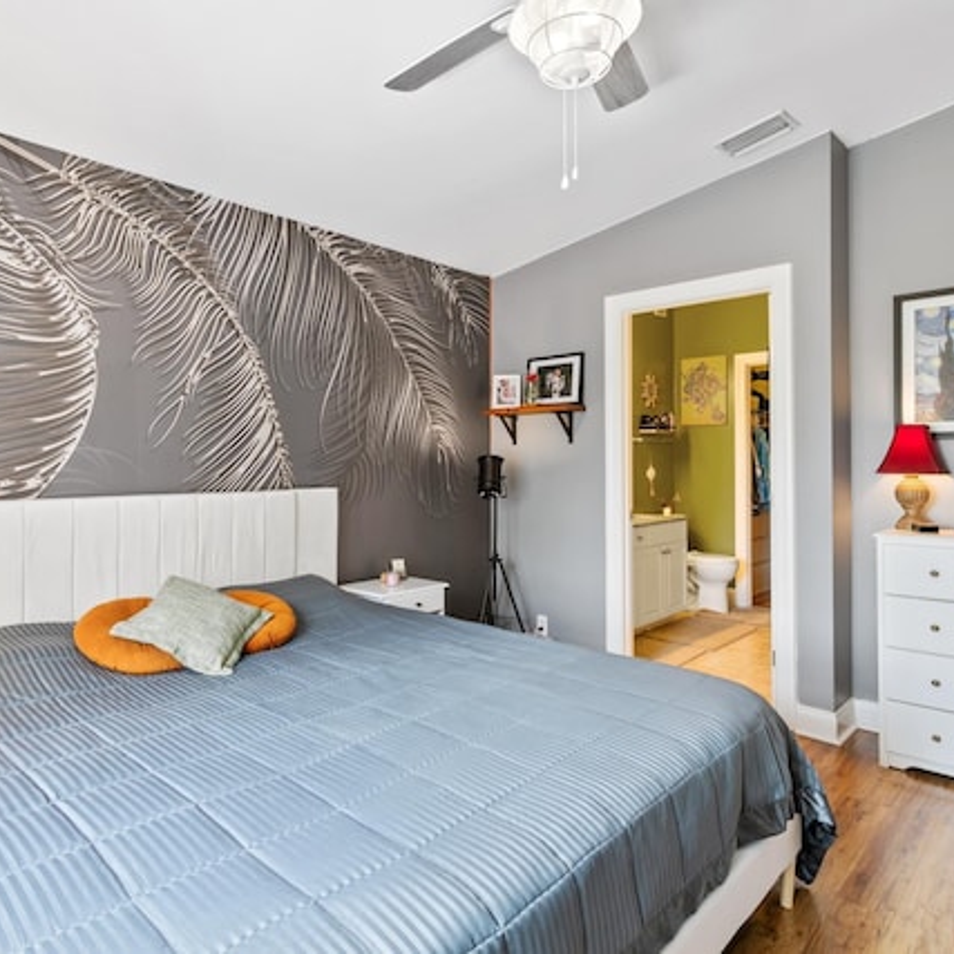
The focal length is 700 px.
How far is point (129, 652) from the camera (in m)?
2.150
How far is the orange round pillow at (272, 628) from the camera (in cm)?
245.1
